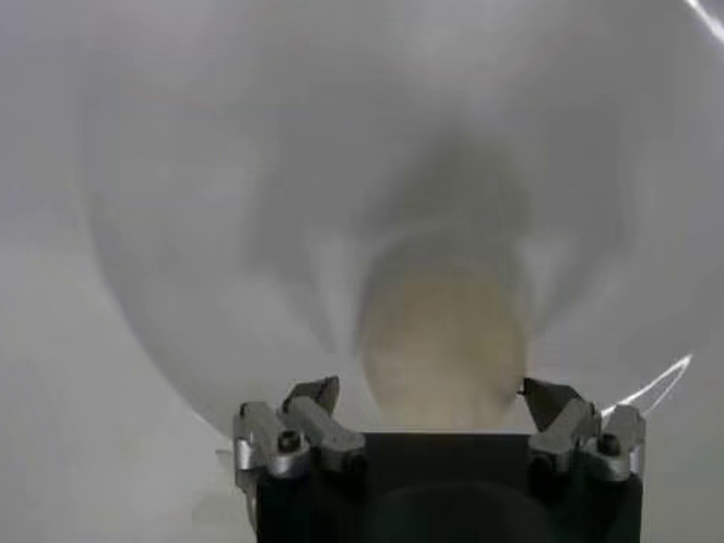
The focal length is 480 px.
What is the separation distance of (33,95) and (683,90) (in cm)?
30.0

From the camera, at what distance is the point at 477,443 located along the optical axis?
0.514 feet

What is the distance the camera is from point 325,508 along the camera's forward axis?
5.15 inches

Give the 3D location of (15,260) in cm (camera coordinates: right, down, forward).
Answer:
(-16.4, -0.5, 24.6)

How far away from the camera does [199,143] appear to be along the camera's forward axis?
0.757 feet

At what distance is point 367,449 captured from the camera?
156 millimetres

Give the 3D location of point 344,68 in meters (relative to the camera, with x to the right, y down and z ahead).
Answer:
(-0.008, -0.094, 0.226)

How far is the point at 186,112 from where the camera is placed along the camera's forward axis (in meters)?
0.228

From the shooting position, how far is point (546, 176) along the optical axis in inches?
9.08

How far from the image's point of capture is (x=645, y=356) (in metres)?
0.244

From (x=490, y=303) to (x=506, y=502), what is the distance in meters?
0.126

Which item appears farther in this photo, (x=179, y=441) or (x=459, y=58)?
(x=179, y=441)

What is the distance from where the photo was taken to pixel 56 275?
0.810 ft

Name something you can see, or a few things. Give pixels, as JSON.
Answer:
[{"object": "bun", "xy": [441, 343]}]

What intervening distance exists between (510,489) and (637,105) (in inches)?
7.40

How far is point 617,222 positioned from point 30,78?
0.285m

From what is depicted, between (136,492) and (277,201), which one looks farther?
(136,492)

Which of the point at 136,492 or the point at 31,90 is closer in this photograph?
the point at 31,90
